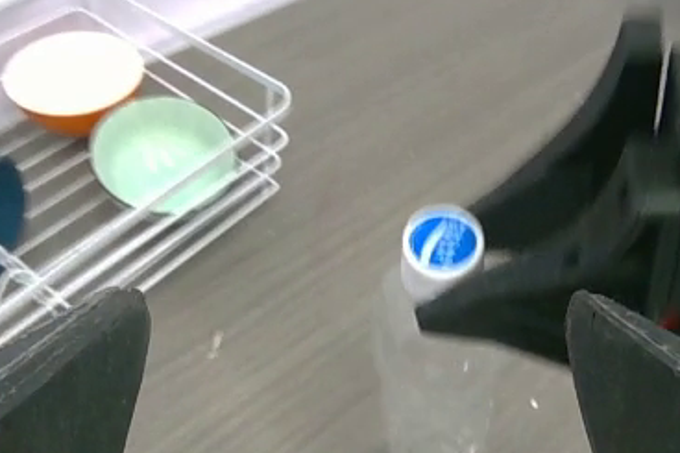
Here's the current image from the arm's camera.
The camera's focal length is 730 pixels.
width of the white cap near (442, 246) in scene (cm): 2.9
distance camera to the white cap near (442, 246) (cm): 25.8
